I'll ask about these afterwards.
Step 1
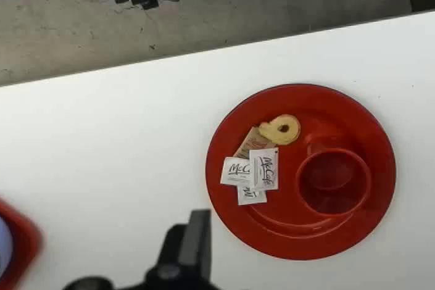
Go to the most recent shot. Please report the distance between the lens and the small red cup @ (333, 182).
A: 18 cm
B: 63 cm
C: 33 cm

B

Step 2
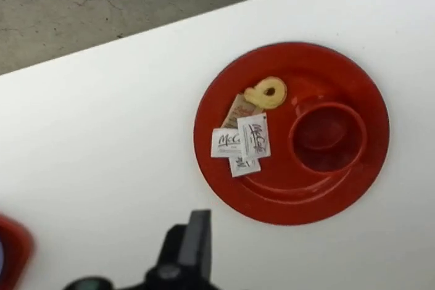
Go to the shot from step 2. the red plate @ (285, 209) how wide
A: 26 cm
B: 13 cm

A

